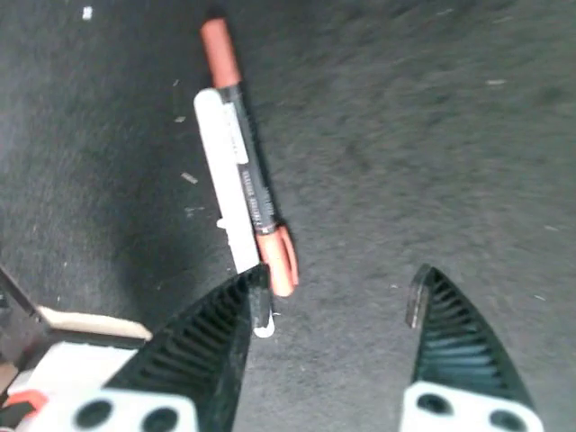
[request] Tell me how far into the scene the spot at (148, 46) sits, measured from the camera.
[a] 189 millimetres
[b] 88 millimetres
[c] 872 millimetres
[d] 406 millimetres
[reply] a
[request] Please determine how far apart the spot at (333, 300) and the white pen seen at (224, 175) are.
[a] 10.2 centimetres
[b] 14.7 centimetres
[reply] a
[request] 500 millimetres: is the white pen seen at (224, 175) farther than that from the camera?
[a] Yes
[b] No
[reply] b
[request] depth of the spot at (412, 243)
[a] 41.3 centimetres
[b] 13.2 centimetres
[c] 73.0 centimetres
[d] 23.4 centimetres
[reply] d
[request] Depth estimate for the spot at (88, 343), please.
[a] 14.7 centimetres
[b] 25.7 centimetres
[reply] b
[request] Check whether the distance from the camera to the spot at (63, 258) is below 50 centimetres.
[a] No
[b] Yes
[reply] b
